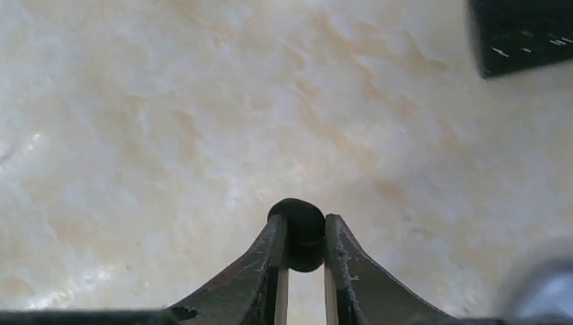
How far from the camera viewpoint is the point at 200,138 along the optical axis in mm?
254

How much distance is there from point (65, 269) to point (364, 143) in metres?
0.194

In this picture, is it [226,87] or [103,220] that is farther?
[103,220]

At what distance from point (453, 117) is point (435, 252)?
0.068 metres

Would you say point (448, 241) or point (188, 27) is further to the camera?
point (188, 27)

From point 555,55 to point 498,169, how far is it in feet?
0.193

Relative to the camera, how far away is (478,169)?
0.702 ft

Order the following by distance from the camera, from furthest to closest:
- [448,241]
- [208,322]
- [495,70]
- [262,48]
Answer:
[262,48] > [448,241] > [495,70] > [208,322]

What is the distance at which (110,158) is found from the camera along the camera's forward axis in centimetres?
26.9

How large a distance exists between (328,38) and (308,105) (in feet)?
0.117

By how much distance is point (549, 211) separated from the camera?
20.6 cm

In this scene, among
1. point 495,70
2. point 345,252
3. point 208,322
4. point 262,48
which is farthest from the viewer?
point 262,48

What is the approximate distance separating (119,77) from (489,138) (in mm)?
203

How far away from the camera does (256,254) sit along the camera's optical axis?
105mm

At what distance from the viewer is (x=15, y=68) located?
285mm

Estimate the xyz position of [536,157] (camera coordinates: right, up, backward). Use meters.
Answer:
(0.119, 0.003, -0.207)

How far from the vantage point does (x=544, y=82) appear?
0.670ft

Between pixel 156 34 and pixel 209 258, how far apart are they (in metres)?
0.128

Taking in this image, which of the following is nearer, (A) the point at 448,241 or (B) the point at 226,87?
(A) the point at 448,241

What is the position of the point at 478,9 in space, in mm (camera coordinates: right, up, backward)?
(80, 63, -182)

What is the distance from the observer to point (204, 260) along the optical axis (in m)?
0.256

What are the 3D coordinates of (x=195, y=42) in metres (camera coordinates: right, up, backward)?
(-0.049, 0.065, -0.252)

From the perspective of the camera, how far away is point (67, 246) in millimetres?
281
